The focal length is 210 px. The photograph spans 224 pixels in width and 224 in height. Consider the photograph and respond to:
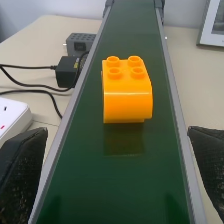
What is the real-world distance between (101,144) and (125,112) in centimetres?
2.7

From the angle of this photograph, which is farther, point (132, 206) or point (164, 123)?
point (164, 123)

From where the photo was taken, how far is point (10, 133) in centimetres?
23.2

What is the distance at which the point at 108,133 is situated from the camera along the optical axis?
148 mm

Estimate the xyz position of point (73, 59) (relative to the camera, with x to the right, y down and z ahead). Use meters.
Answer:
(-0.065, -0.088, 0.343)

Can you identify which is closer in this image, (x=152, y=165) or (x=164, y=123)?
(x=152, y=165)

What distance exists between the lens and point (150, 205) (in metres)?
0.109

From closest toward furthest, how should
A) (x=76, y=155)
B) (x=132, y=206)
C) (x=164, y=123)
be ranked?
(x=132, y=206), (x=76, y=155), (x=164, y=123)

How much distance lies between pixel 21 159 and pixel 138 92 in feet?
0.290

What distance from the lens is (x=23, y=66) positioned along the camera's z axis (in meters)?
0.366

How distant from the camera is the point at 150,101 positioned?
0.137 m

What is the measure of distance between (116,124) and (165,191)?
6.0 cm

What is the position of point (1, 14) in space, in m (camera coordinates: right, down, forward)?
(-0.345, -0.307, 0.627)

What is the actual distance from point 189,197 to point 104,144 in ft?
0.197

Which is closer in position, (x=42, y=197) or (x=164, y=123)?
(x=42, y=197)

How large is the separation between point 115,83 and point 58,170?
6.8cm

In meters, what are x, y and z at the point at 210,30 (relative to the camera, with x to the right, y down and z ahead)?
(0.199, -0.166, 0.427)

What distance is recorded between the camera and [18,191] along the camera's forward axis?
0.065 metres

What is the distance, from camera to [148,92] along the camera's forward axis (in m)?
0.136

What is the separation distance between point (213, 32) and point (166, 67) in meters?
0.276

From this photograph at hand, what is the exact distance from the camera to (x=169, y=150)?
0.137 metres

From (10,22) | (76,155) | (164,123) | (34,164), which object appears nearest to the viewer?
(34,164)

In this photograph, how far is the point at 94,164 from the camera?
0.419 ft
